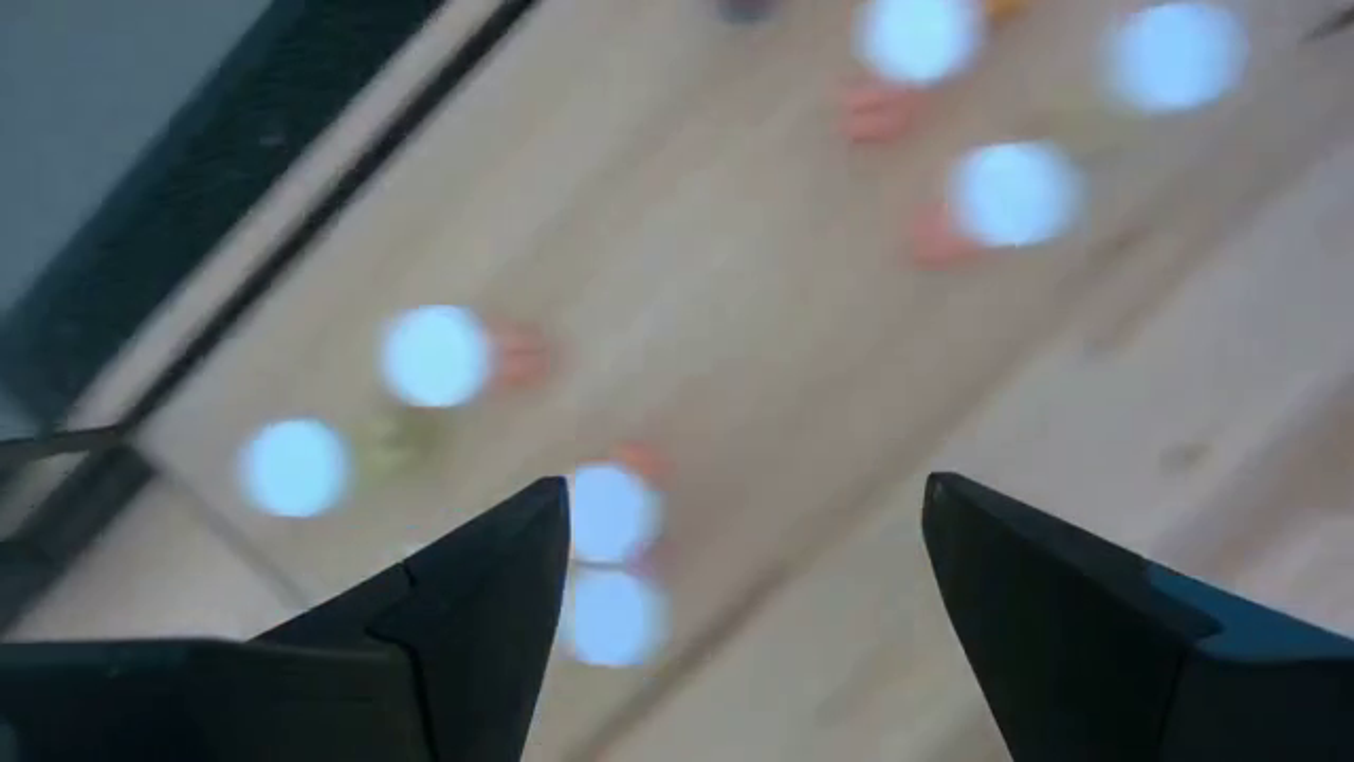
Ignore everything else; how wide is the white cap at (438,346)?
2.8 cm.
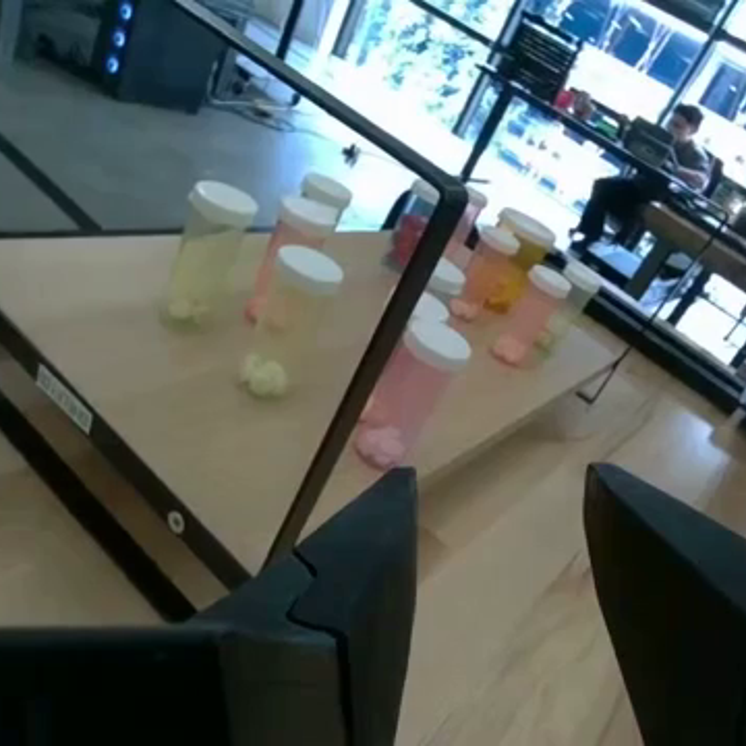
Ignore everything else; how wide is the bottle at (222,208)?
2.3 cm.
